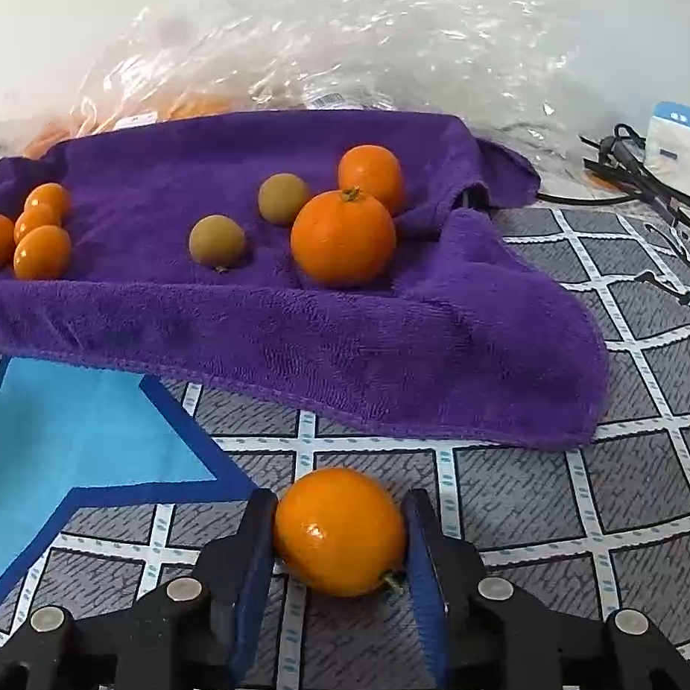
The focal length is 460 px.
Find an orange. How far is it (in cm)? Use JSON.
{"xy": [336, 525], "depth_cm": 10.0}
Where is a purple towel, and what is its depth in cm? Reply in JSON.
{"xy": [469, 344], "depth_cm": 12.6}
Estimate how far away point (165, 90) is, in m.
0.333
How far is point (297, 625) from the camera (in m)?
0.105
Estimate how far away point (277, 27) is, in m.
0.311
